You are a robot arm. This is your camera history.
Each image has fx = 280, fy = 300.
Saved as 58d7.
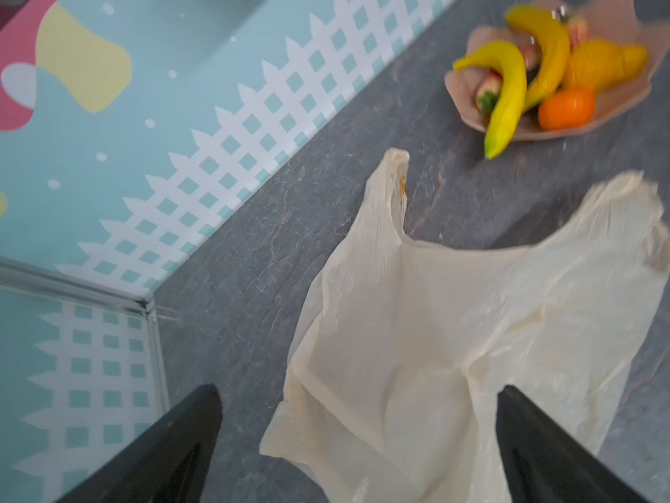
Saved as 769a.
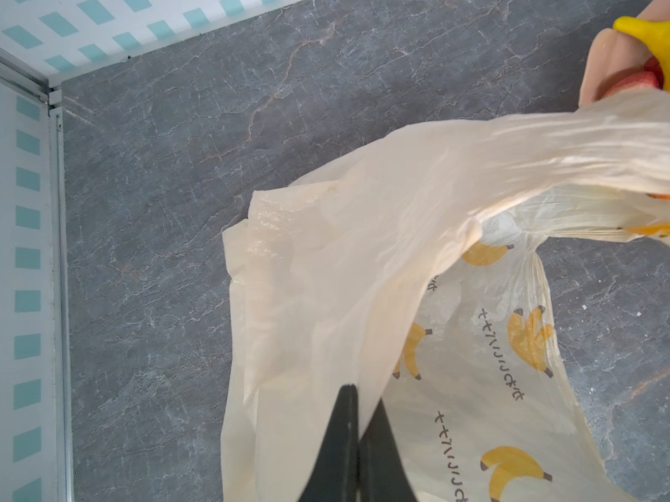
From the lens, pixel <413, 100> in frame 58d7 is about 0.52 meters away.
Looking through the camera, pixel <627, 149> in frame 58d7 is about 0.32 meters away.
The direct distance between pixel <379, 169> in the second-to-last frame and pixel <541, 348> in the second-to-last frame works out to 0.31 meters.
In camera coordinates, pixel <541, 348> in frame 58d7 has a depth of 0.28 meters.
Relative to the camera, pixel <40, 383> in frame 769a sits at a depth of 0.43 meters.
